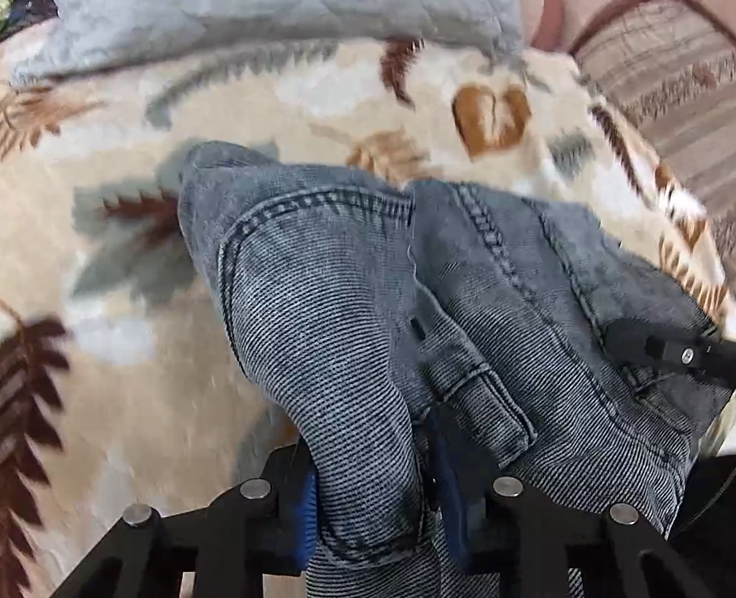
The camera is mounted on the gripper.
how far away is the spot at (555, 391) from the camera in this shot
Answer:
12.2 cm
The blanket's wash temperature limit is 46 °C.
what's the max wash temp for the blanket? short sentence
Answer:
The blanket's wash temperature limit is 46 °C.
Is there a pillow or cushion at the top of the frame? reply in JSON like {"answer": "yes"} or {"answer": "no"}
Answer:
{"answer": "yes"}
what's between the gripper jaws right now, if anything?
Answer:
A fold of grey-blue denim fabric is between the jaws.
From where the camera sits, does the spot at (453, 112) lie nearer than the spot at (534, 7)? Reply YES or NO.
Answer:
YES
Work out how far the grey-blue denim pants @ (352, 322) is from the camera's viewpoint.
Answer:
11.0 cm
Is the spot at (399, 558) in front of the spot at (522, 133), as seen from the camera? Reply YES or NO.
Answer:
YES
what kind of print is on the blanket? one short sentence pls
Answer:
It has a print of leaves in brown, orange and grey-green on a cream background.
